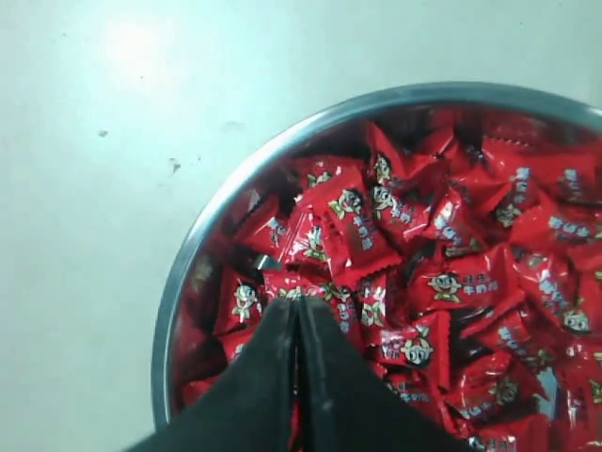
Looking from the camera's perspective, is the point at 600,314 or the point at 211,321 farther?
the point at 211,321

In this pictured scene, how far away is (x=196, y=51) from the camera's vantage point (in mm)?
250

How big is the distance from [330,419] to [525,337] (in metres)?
0.137

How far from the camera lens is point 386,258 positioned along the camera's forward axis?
7.53 inches

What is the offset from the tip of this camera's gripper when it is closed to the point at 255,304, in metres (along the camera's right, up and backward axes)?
(-0.020, -0.013, -0.092)

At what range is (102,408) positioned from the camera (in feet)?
0.849

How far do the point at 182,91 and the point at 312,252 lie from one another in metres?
0.118

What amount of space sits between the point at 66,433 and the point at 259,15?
25.4cm

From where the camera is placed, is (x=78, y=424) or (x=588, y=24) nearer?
(x=588, y=24)

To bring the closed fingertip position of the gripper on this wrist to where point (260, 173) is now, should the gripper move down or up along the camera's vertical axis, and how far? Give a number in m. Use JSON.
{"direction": "up", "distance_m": 0.046}

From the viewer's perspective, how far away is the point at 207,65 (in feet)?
0.811

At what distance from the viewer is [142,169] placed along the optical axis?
0.257m

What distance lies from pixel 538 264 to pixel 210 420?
0.508 feet

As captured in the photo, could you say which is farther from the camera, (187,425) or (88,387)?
(88,387)

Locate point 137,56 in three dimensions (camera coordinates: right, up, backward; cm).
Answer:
(-9.0, 8.3, -26.1)

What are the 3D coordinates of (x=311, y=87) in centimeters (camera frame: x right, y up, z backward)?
(0.6, 5.9, -22.9)

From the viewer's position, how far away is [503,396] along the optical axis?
0.185m

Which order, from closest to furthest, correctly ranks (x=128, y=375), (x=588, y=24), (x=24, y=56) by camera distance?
(x=588, y=24) → (x=128, y=375) → (x=24, y=56)

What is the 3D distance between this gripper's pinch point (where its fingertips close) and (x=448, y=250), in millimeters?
92

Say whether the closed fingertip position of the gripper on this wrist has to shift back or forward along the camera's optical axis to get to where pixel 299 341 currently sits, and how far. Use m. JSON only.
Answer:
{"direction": "back", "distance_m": 0.023}

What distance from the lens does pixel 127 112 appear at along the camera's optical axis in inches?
10.30

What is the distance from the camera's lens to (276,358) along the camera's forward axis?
0.086m

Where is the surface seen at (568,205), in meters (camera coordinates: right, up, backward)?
(0.102, 0.000, -0.177)

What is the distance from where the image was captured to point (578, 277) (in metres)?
0.176

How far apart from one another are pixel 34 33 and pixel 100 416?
229 mm

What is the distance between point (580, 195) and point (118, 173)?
22.4cm

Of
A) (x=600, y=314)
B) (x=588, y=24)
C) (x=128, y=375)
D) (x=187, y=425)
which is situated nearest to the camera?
(x=187, y=425)
